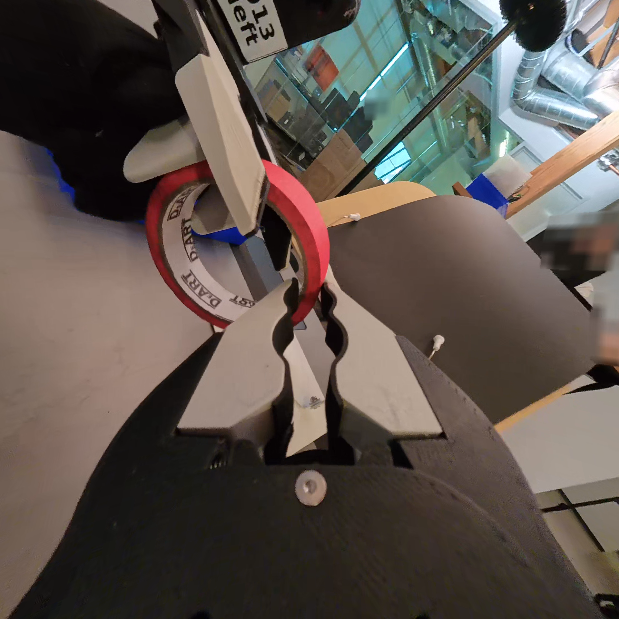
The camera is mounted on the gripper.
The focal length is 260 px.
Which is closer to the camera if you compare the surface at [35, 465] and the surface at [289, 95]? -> The surface at [35, 465].
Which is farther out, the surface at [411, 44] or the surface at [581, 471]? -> The surface at [411, 44].
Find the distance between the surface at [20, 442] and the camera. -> 18.3cm.
